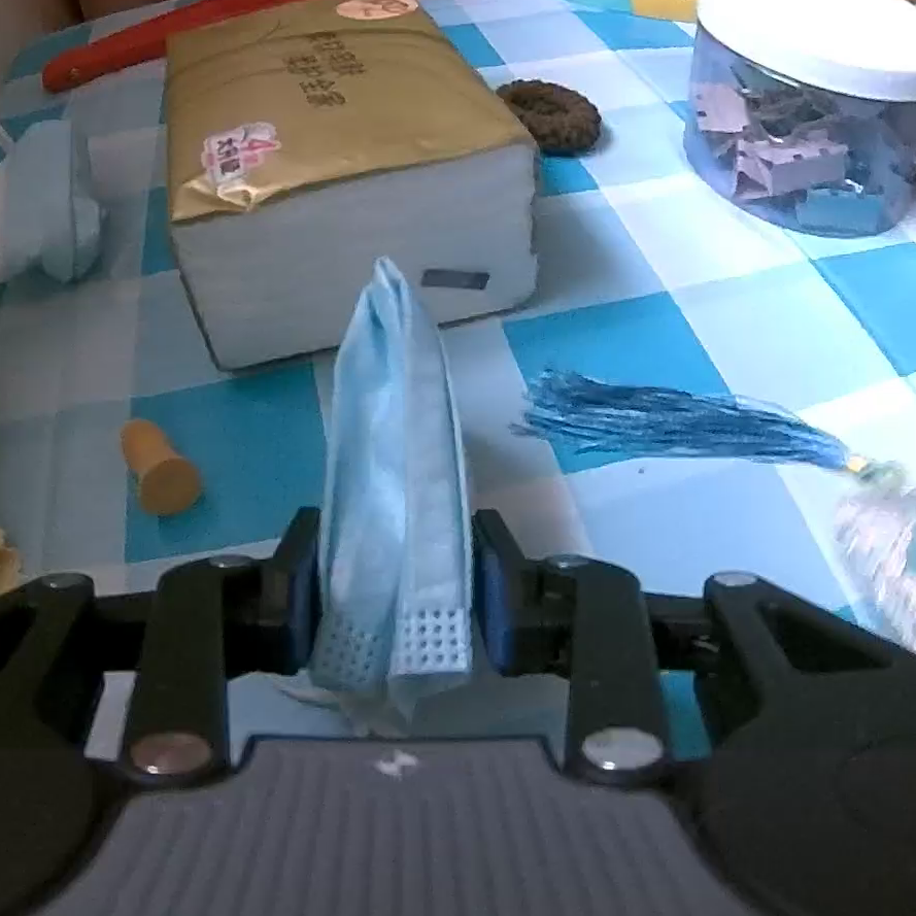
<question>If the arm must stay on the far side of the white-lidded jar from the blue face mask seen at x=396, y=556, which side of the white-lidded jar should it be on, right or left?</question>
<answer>right</answer>
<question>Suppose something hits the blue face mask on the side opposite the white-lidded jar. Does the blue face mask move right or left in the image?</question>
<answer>right</answer>
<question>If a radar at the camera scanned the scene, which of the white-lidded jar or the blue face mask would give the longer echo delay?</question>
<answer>the white-lidded jar</answer>
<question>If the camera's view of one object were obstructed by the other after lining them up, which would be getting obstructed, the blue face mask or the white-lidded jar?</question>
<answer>the white-lidded jar</answer>
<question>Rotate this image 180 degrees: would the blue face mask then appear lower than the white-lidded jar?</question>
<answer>no</answer>
